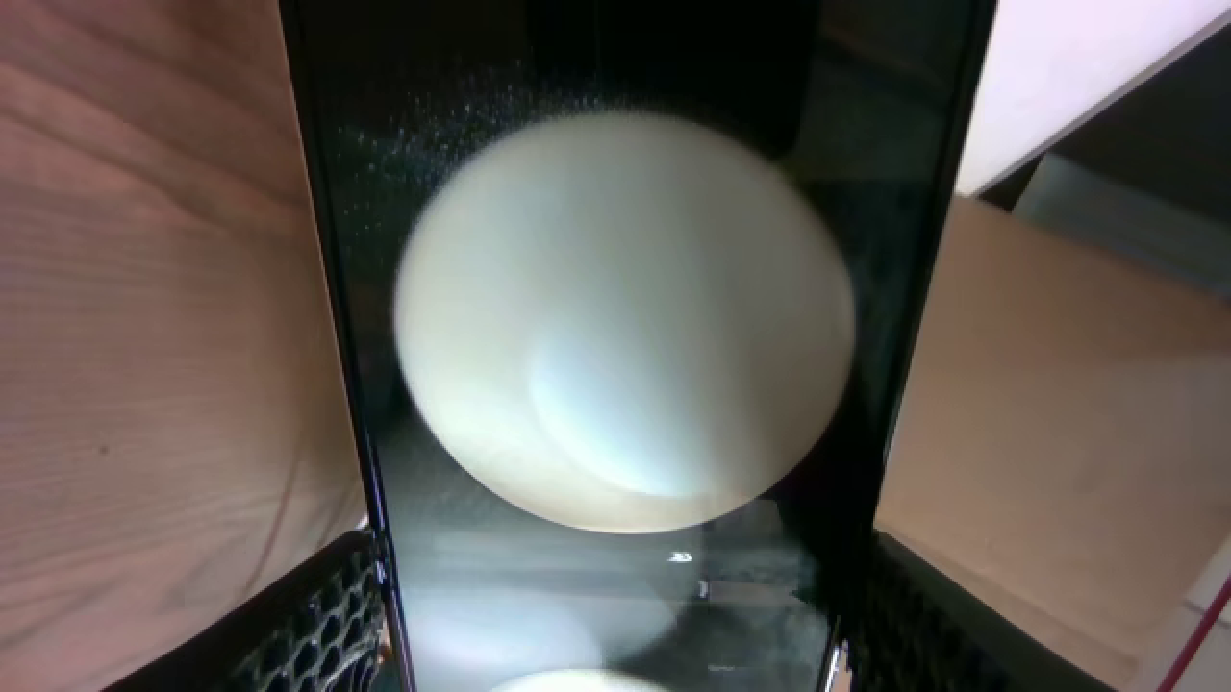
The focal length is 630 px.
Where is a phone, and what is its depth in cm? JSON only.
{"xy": [703, 606], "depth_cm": 9.4}
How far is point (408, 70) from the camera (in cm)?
6.5
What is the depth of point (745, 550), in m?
0.09
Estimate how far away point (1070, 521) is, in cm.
72.0
